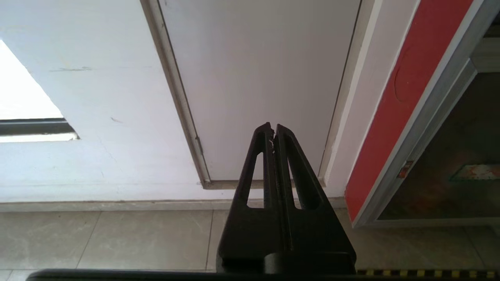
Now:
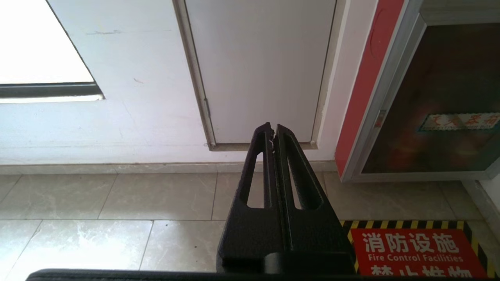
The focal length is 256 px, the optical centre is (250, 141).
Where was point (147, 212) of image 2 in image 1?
[133, 260]
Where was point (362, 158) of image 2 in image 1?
[380, 206]
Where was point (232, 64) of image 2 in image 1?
[227, 100]
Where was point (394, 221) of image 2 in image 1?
[414, 271]
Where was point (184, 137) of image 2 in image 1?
[174, 176]
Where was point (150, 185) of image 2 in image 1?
[138, 226]
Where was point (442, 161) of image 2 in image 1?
[473, 208]
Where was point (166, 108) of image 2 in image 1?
[151, 148]
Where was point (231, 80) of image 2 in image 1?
[226, 118]
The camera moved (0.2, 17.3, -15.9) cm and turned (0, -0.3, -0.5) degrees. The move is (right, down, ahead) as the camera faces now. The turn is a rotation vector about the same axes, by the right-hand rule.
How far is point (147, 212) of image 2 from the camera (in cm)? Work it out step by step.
Same point in image 1: (133, 260)
Lens distortion: small
Without the rotation = (133, 260) rotated by (0, 0.3, 0.5) degrees = (134, 259)
Shift in y = 259 - 212 = 47 px
Pixels from centre = 259 - 141 = 118 px
Depth = (focal length * move down - pixels from centre * move ahead) / shift = (256 * 17.3 - 118 * (-15.9)) / 47 = (4428.8 - (-1876.2)) / 47 = 6305 / 47 = 134.1 cm
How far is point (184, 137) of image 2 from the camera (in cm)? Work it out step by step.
Same point in image 1: (174, 176)
Lens distortion: small
Without the rotation = (174, 176) rotated by (0, 0.3, 0.5) degrees = (175, 175)
Shift in y = 175 - 137 = 38 px
Pixels from centre = 175 - 141 = 34 px
Depth = (focal length * move down - pixels from centre * move ahead) / shift = (256 * 17.3 - 34 * (-15.9)) / 38 = (4428.8 - (-540.6)) / 38 = 4969.4 / 38 = 130.8 cm
